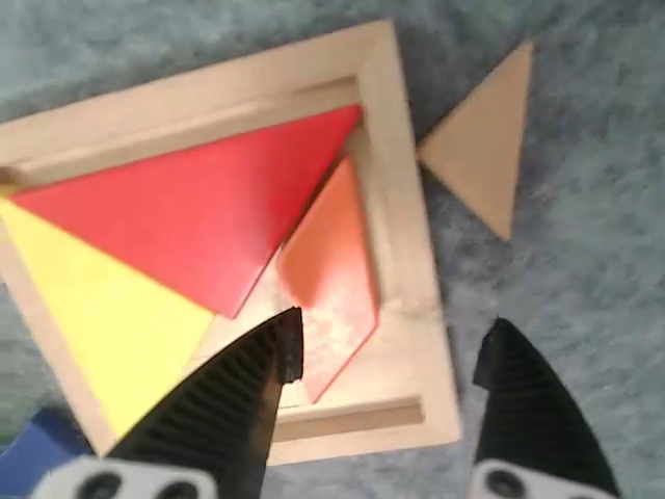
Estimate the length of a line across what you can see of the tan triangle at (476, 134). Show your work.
Actual span ≈ 2.2 cm
Edges: (433, 129), (521, 141)
Apparent span = sqrt((521 - 433)^2 + (141 - 129)^2) = 89 px
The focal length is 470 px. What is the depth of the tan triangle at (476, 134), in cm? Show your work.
Distance from the camera = focal length * actual span / apparent span = 470 * 2.2 / 89 = 11.6 cm
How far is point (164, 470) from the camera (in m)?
0.07
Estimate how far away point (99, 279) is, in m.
0.14
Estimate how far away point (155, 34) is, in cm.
11.7
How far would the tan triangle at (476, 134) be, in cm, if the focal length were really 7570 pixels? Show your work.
Distance from the camera = focal length * actual span / apparent span = 7570 * 2.2 / 89 = 187.1 cm
